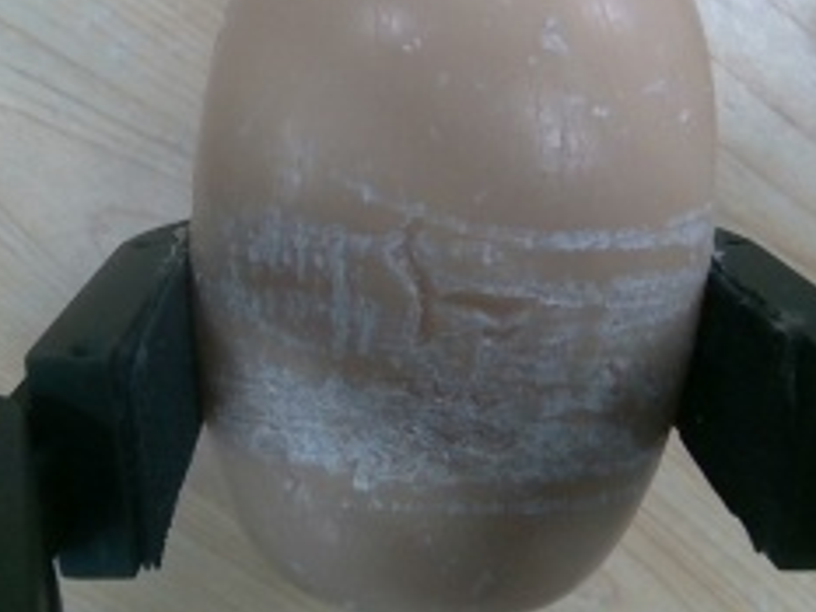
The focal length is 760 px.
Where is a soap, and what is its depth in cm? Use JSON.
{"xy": [453, 173], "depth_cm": 6.7}
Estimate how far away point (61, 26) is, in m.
0.11
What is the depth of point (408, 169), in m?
0.07
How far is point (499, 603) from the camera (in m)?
0.08
